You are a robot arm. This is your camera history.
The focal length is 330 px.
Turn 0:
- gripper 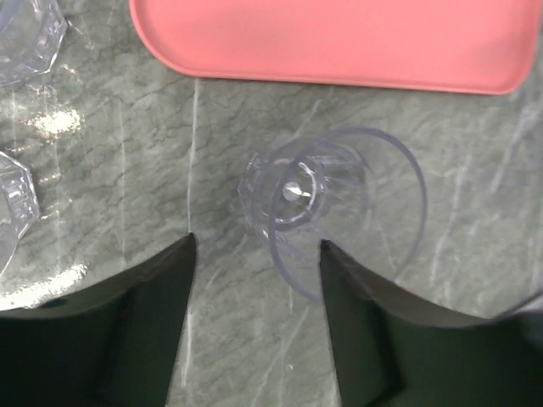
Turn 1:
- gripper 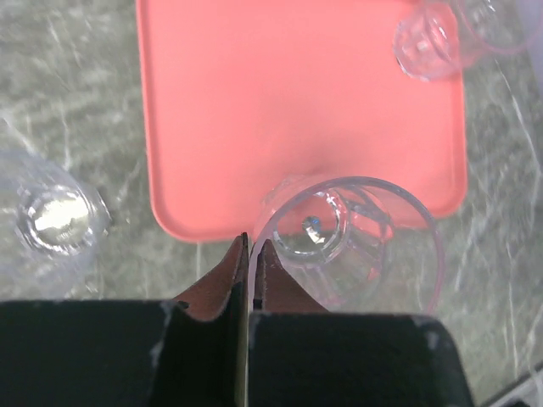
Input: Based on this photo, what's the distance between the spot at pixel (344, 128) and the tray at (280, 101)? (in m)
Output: About 0.066 metres.
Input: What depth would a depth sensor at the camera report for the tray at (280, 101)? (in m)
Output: 0.294 metres, roughly.
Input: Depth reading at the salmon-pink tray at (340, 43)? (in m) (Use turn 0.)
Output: It's roughly 0.224 metres from the lens.
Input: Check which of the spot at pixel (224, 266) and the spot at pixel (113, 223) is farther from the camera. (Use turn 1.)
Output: The more distant is the spot at pixel (113, 223).
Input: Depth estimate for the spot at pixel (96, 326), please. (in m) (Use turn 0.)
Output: 0.065 metres.
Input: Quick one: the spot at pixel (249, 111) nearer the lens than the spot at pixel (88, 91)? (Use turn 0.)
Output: no
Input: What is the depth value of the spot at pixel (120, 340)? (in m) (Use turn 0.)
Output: Roughly 0.076 metres.
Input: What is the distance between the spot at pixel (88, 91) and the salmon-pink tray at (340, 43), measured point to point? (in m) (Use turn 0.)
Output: Roughly 0.161 metres in a straight line.
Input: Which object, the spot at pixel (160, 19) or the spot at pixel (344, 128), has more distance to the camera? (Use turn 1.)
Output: That would be the spot at pixel (344, 128).
